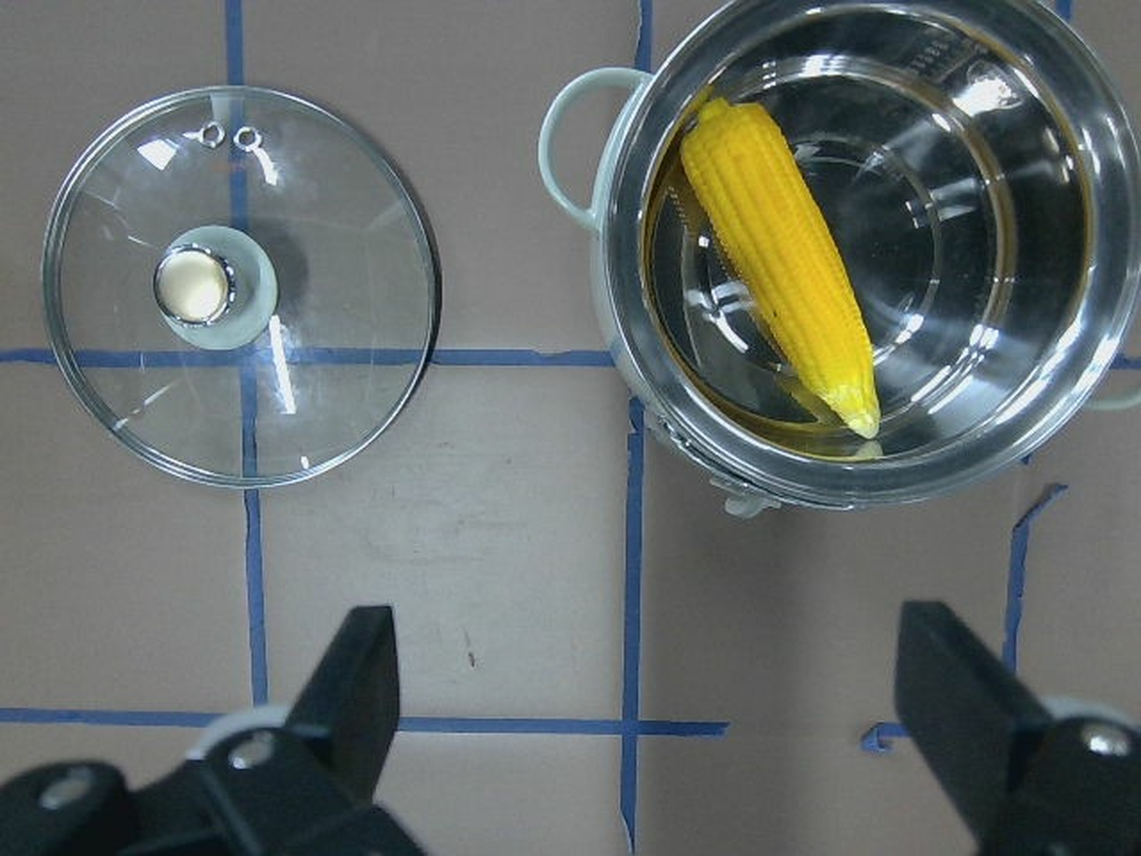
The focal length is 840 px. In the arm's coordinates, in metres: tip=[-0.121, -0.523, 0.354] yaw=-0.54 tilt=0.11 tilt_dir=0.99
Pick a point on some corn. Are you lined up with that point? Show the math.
Corn: pixel (785, 288)
Spot straight below the gripper: (615, 432)
Error right in the image: about 0.084 m
Error up in the image: about 0.080 m
Image right, in the arm's axes = (cos(yaw), sin(yaw)) = (cos(-0.54), sin(-0.54)) = (0.858, -0.514)
Image up, in the arm's axes = (-sin(yaw), cos(yaw)) = (0.514, 0.858)
Move = error right * image right + error up * image up = 0.084 * (0.858, -0.514) + 0.080 * (0.514, 0.858) = (0.113, 0.025) m
Target = tip + move = (-0.121, -0.523) + (0.113, 0.025) = (-0.008, -0.498) m
Length of the move = sqrt(0.113^2 + 0.025^2) = 0.116 m
Lined up (within 0.02 m)? 0.116 >= 0.02, so no
